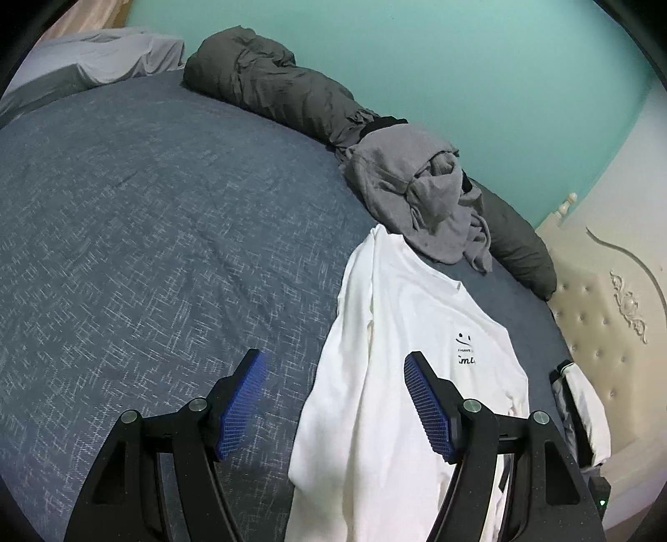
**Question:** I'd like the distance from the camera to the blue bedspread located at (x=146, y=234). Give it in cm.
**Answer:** Depth: 22.0 cm.

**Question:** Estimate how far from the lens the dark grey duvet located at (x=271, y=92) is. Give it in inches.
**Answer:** Close to 22.0 in.

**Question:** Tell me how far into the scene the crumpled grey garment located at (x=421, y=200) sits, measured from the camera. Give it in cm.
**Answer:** Estimated at 56.4 cm.

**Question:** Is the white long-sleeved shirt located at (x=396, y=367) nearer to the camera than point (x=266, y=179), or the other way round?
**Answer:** Pretty sure it's the white long-sleeved shirt located at (x=396, y=367).

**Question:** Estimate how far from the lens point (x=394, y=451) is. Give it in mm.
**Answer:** Somewhere near 216 mm.

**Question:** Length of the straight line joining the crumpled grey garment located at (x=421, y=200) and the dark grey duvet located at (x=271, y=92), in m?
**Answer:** Roughly 0.514 m.

